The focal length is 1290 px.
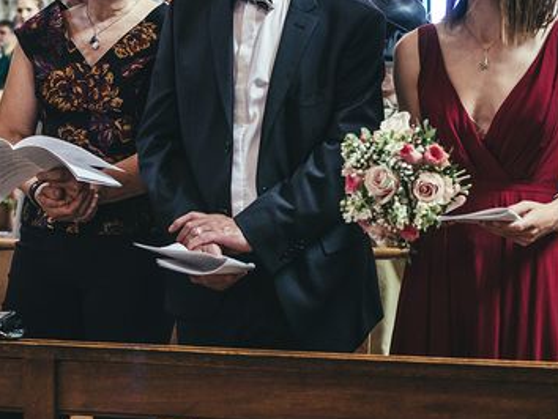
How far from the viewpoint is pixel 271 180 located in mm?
2984

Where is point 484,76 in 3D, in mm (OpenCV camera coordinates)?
(497, -322, 3119)

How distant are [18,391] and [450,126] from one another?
1179 mm

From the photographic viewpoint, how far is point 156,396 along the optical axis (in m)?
2.57

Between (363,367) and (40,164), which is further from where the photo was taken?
(40,164)

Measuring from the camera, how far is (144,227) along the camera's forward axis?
3300 millimetres

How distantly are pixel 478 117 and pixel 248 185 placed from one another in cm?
58

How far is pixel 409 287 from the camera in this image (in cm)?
311

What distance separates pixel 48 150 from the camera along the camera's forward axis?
289cm

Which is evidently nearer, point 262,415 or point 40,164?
point 262,415

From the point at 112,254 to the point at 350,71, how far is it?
2.47ft

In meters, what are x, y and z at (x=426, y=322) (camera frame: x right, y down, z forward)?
(0.35, 0.27, 3.09)

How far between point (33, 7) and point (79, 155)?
7674 mm

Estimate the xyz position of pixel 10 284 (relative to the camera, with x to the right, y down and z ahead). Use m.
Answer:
(-0.69, 0.19, 3.33)

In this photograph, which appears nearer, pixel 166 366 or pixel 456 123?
pixel 166 366

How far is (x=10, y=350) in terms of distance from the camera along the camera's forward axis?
8.66ft

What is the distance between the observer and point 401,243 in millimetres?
2920

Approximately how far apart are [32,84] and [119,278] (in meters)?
0.57

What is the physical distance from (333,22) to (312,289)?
63cm

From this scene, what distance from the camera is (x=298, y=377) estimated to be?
99.0 inches

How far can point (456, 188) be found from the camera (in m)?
2.79
